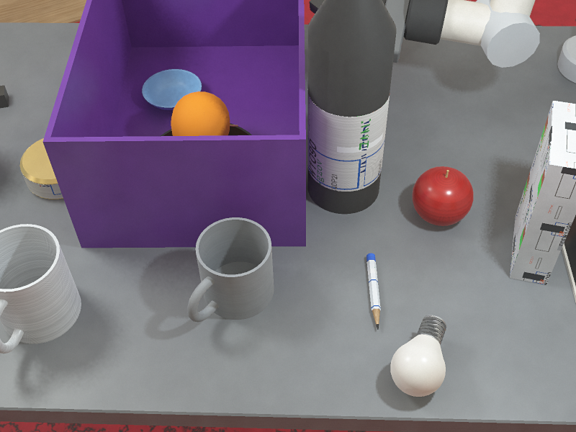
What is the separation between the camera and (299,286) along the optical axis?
836 millimetres

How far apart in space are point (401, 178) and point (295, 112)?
7.00 inches

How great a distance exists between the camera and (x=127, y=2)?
105.9 cm

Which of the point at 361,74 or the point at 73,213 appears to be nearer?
the point at 361,74

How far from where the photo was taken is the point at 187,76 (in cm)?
104.7

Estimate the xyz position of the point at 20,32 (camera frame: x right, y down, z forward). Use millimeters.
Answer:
(-407, -279, 1151)

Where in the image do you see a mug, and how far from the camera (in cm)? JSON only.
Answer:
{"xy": [233, 256], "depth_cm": 84.7}

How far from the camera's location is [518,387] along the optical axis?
0.752 meters

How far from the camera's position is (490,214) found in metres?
0.898

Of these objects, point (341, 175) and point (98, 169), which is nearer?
point (98, 169)

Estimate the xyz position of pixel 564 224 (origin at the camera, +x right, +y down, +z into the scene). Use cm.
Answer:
(27.5, 0.8, 75.4)

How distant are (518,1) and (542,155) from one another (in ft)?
0.667

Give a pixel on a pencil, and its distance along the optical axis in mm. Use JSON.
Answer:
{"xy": [374, 287], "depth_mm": 822}

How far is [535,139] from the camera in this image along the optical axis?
38.60 inches

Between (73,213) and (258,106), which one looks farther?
(258,106)

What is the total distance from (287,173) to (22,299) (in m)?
0.290

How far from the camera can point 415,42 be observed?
111.7 centimetres

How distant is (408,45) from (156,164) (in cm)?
50.4

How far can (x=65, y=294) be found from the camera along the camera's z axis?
30.52 inches
